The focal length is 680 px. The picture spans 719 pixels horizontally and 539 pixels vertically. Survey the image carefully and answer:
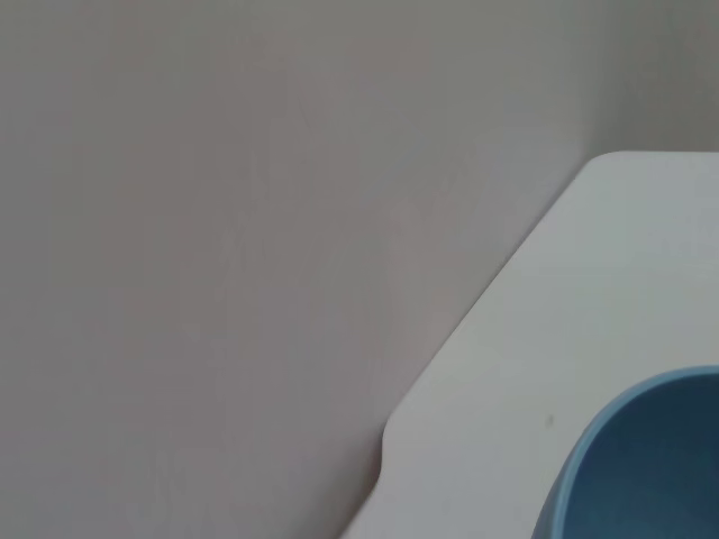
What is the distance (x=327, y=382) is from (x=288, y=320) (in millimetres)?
57

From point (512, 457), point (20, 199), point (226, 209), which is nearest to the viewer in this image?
point (20, 199)

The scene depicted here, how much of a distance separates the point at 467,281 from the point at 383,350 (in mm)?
116

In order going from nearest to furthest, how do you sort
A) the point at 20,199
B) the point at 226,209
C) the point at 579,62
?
the point at 20,199 < the point at 226,209 < the point at 579,62

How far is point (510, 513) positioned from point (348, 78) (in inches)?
10.35

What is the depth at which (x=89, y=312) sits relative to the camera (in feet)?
0.941

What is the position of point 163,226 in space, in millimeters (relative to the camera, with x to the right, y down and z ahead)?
(-85, -21, 310)

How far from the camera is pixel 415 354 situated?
49.0cm

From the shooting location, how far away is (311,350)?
1.314 ft

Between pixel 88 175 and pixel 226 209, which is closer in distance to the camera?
pixel 88 175

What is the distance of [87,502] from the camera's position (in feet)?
0.974

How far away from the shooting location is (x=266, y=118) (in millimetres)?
351

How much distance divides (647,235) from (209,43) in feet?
1.292

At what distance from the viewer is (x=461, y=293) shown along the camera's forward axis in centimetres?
53.3

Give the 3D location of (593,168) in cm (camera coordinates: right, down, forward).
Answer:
(23.5, -10.1, 67.2)

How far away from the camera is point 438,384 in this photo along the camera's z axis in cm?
48.8

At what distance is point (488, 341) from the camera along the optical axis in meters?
0.509

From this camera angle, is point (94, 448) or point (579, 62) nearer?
point (94, 448)

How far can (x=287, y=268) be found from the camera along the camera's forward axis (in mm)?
376

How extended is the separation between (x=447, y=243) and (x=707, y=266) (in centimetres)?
18.8

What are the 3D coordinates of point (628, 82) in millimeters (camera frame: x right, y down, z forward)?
(305, -210, 762)

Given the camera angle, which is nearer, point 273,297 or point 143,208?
point 143,208

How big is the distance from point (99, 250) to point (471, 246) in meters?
0.319
